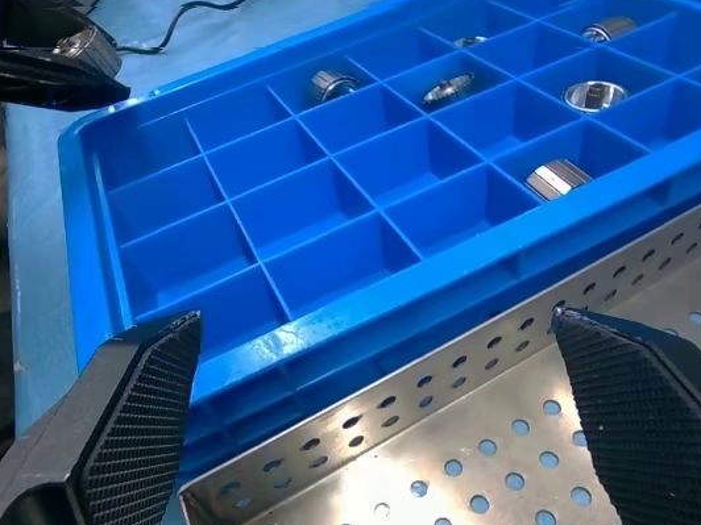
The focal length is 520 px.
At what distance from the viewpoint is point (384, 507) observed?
18.8cm

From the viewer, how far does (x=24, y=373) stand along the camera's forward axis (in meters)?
0.261

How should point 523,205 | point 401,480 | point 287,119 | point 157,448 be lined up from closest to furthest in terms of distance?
point 157,448 → point 401,480 → point 523,205 → point 287,119

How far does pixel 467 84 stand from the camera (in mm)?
320

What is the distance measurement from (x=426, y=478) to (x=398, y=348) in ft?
0.161

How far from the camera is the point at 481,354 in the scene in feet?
0.648

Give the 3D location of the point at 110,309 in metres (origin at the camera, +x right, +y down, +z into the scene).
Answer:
(-0.090, 0.018, 0.190)

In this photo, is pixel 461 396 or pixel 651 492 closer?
pixel 651 492

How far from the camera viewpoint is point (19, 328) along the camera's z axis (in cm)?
28.4

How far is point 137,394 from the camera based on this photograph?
70 millimetres

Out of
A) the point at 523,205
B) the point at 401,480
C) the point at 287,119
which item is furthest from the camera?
the point at 287,119

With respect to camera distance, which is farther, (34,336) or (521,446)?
(34,336)

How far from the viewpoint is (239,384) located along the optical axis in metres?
0.170

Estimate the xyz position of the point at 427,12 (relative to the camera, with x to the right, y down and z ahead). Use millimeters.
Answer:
(53, -173, 366)

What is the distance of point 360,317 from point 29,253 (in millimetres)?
265

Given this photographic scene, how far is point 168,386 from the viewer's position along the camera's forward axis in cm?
8.2

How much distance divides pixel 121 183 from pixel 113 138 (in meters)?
0.029

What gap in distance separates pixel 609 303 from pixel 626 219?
0.127ft

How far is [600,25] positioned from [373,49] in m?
0.140

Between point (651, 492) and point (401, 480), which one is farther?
point (401, 480)

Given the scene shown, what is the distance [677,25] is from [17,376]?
423 mm

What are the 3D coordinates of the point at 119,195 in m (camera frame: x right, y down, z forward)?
(-0.127, -0.037, 0.280)

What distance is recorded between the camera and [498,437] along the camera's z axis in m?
0.200
